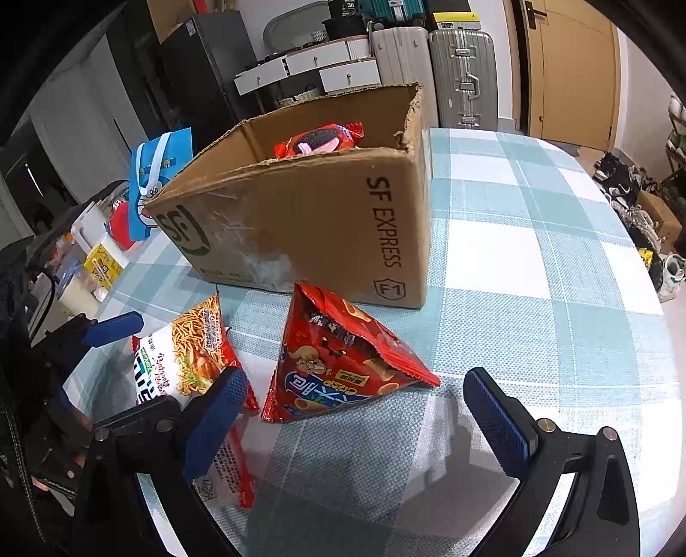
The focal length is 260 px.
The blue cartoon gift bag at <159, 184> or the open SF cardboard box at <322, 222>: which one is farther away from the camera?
blue cartoon gift bag
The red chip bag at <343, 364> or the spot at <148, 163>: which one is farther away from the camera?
spot at <148, 163>
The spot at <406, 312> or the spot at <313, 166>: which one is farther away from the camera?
spot at <406, 312>
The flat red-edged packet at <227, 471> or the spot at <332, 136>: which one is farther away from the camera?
spot at <332, 136>
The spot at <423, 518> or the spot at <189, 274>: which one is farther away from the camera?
spot at <189, 274>
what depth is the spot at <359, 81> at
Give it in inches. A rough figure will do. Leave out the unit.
52
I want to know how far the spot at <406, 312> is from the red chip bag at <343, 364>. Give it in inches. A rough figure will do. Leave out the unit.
3
